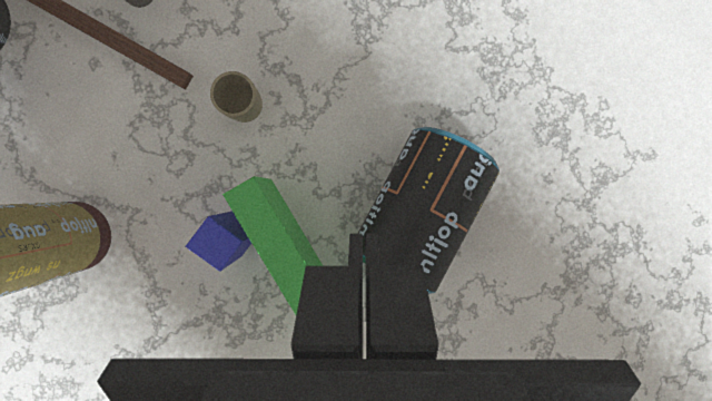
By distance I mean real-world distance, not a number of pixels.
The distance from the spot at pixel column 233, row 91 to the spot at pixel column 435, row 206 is 7.6 inches.
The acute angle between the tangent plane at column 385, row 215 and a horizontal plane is 50°.
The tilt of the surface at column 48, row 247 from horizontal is 90°.
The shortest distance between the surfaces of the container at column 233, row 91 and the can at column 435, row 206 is 4.6 inches.
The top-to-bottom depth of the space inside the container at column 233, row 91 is 1.1 inches.
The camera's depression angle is 87°.
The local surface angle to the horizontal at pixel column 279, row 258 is 0°.
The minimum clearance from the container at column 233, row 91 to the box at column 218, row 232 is 2.9 inches.
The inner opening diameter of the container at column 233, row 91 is 1.2 inches.
